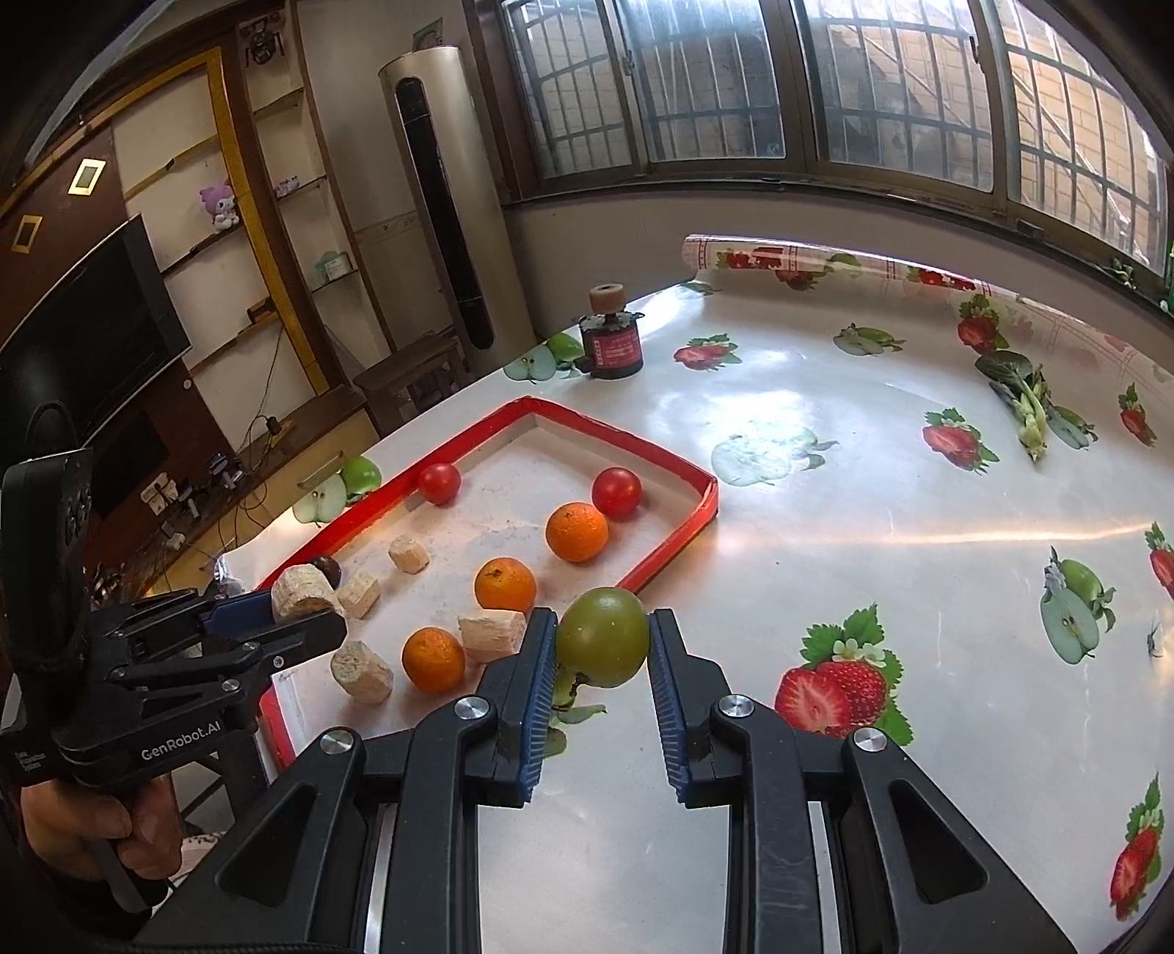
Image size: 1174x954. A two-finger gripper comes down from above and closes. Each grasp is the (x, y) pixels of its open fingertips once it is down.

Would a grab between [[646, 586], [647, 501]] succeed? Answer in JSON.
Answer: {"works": false, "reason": "misses"}

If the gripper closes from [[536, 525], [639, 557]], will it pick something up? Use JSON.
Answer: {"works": true}

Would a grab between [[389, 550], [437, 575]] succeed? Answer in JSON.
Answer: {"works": true}

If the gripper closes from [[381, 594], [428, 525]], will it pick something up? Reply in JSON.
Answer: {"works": false, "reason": "blocked"}

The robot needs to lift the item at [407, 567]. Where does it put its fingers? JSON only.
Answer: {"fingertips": [[393, 583], [429, 540]]}

